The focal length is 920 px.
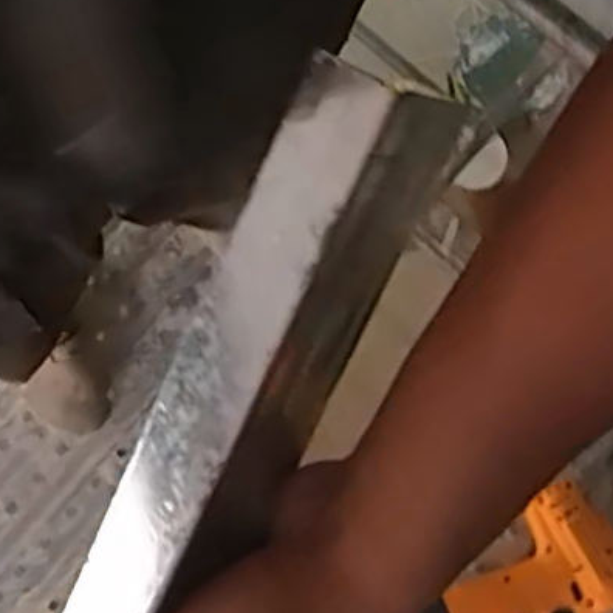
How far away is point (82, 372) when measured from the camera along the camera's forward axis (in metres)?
1.348

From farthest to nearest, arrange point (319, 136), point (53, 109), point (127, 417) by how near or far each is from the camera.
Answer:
1. point (127, 417)
2. point (53, 109)
3. point (319, 136)

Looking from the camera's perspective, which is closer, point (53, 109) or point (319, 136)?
point (319, 136)

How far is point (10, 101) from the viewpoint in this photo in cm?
33.4

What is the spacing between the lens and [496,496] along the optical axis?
0.282 m

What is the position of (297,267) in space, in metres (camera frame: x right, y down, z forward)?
(-0.003, -0.013, 0.279)

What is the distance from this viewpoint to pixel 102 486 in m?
1.377

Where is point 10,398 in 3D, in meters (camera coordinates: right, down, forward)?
(-0.434, 0.129, 1.362)

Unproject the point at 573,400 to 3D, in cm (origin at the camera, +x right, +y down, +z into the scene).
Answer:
(7.5, 2.5, 26.8)

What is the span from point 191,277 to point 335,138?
1.151 m

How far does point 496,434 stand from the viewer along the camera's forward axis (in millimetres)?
282

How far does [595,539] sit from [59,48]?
73.3 centimetres

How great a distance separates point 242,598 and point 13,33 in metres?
0.204

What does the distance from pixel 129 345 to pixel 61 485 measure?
8.64 inches

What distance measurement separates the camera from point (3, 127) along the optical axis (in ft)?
1.153

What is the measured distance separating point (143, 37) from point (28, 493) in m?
1.149

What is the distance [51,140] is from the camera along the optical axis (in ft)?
1.249

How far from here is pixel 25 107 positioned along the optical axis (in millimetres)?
343

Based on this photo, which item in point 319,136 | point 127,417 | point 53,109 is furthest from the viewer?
point 127,417

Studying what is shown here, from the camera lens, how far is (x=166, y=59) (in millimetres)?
350

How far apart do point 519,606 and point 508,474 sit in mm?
675
